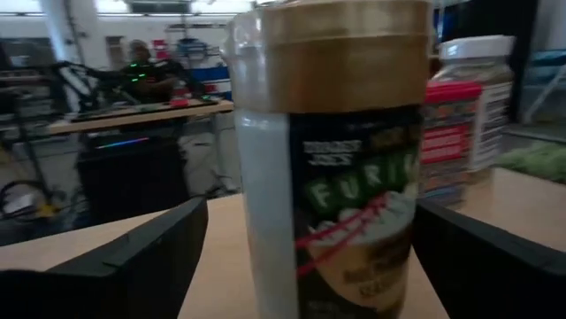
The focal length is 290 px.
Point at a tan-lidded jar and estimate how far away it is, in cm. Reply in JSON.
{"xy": [327, 58], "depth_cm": 6.6}
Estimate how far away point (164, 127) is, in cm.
214.6
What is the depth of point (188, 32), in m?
3.933
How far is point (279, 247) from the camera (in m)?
0.086
